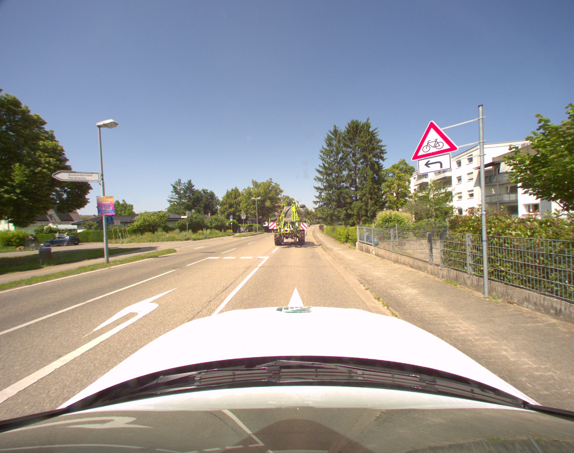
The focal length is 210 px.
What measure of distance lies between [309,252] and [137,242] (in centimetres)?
2316

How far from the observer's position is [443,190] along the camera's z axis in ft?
133

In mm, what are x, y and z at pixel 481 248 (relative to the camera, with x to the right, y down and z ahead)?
(3813, 469, 4292)

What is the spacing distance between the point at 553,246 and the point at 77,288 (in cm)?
960

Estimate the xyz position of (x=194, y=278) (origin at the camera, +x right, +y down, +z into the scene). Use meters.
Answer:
(-2.91, 1.59, 6.47)

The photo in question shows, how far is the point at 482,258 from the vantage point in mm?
4228

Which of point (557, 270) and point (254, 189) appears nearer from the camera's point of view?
point (557, 270)

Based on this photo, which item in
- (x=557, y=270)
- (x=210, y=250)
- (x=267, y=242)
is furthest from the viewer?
(x=267, y=242)

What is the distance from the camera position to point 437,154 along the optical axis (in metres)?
4.49

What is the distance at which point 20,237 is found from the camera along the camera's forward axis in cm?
2233

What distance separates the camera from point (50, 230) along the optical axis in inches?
1527

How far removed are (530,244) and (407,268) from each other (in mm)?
3599

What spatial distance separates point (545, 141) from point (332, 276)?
5101mm

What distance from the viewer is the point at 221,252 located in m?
12.7

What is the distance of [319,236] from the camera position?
2796cm

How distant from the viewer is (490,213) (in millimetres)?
4404

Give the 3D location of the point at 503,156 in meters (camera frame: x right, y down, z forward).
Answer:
(4.11, -1.32, 4.16)

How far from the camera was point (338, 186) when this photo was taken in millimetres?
38934

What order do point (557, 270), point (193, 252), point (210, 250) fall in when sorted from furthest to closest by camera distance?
point (210, 250) → point (193, 252) → point (557, 270)

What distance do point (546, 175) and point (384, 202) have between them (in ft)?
117

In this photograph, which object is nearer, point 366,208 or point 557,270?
point 557,270

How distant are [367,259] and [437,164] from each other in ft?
17.2
